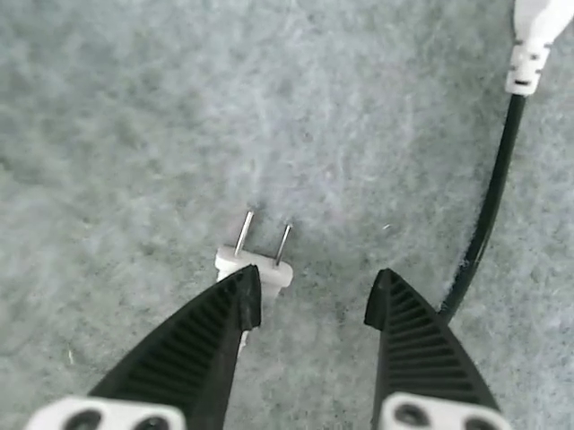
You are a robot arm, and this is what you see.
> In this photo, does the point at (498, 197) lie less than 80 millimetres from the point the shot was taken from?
No.
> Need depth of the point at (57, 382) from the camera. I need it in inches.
I'd estimate 5.2 inches.
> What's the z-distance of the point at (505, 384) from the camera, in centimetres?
17.7 centimetres or so.
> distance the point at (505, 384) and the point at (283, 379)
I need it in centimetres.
About 10.1 centimetres, straight-line.
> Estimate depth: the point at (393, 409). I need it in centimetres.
About 7.3 centimetres.
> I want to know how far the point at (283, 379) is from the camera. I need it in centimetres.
15.1 centimetres, roughly.
